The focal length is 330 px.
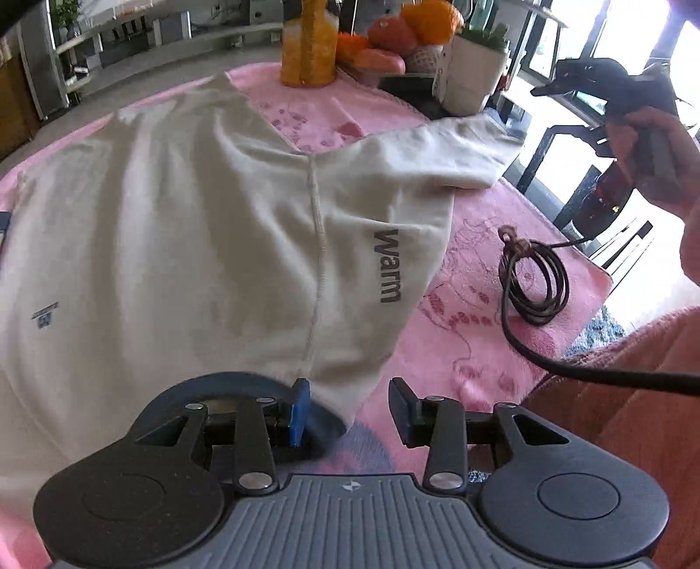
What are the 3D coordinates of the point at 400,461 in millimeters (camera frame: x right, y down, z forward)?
(27, 88, 174)

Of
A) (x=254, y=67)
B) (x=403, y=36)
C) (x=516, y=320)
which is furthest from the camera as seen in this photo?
(x=254, y=67)

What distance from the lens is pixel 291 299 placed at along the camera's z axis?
218 mm

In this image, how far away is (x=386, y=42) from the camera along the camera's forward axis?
0.398 metres

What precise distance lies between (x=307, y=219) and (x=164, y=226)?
0.128 m

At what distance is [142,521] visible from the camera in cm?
4.1

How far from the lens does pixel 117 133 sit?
0.325 meters

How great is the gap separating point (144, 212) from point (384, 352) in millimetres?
248

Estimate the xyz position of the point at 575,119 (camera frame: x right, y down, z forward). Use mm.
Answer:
(1609, -1385, 1659)

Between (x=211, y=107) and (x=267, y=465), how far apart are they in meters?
0.472

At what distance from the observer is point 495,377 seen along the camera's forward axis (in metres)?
0.207

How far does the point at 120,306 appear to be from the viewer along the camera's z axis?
0.655 ft

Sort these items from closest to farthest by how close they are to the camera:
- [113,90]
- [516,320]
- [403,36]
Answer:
[516,320] < [403,36] < [113,90]

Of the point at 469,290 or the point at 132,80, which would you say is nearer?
the point at 469,290

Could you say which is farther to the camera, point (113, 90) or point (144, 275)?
point (113, 90)

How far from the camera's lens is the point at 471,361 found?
0.213m

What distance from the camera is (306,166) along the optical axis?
28.8 centimetres

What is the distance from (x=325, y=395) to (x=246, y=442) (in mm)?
113

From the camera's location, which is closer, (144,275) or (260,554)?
(260,554)

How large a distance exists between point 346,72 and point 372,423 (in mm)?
511

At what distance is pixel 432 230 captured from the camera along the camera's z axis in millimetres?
265

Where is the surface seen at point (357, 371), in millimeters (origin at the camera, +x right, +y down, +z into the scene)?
(2, 37, 198)

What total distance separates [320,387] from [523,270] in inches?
8.16
